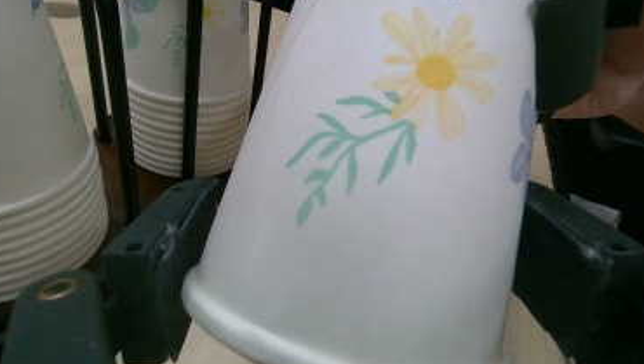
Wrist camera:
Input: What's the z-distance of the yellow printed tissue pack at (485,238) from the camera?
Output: can't see any yellow printed tissue pack
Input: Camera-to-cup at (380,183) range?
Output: 2.0 inches
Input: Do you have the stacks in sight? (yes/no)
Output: yes
